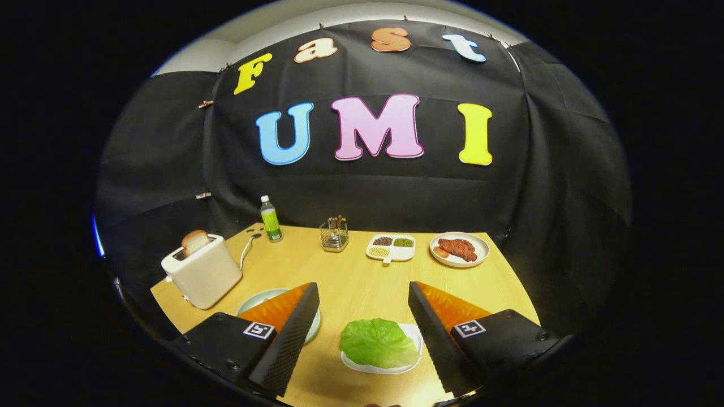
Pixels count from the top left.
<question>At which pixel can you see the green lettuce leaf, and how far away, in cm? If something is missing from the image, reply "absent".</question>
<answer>[378, 342], 24 centimeters</answer>
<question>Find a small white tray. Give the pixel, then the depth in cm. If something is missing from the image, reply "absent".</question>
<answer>[415, 338], 26 centimeters</answer>
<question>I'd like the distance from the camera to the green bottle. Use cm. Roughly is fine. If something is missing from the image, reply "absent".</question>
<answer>70</answer>
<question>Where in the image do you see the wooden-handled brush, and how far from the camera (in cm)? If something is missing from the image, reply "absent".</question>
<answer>absent</answer>
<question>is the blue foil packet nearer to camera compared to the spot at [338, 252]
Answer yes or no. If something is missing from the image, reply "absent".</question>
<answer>absent</answer>
